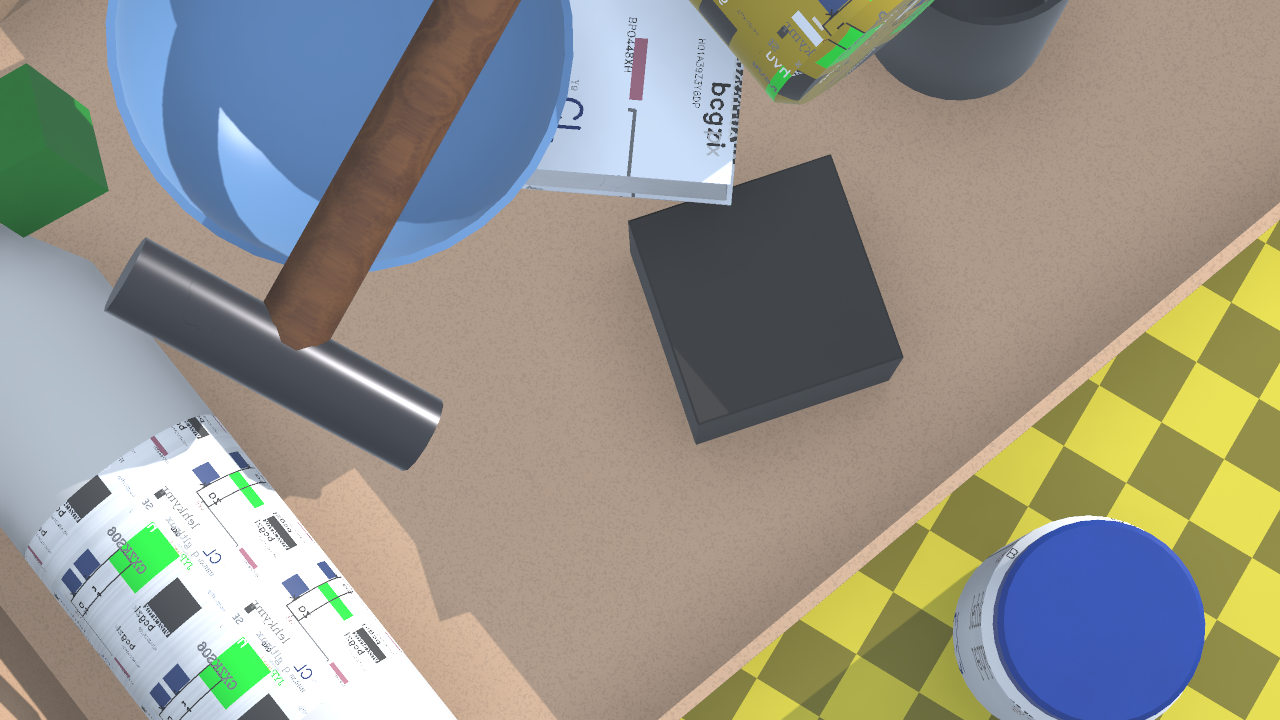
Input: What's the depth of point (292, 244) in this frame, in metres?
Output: 0.792 m
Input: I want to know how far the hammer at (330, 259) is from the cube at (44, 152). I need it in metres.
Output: 0.157 m
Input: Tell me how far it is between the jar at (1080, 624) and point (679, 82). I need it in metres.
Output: 0.243 m
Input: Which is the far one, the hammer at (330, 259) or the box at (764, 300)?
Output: the box
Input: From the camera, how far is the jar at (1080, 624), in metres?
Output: 0.793 m
